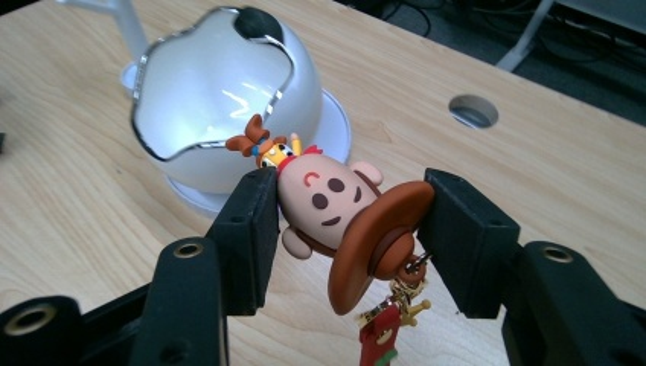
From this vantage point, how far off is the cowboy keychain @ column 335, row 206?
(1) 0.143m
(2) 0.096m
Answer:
(2)
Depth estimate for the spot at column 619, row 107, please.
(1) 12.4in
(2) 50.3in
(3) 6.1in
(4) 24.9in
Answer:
(2)
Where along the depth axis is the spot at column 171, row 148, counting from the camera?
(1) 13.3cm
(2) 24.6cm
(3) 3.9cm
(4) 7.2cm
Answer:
(2)
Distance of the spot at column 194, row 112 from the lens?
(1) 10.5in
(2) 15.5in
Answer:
(1)
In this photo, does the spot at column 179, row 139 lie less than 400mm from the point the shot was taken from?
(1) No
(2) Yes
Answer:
(2)
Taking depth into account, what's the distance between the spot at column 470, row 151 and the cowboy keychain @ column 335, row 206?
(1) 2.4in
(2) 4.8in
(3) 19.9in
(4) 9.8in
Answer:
(4)
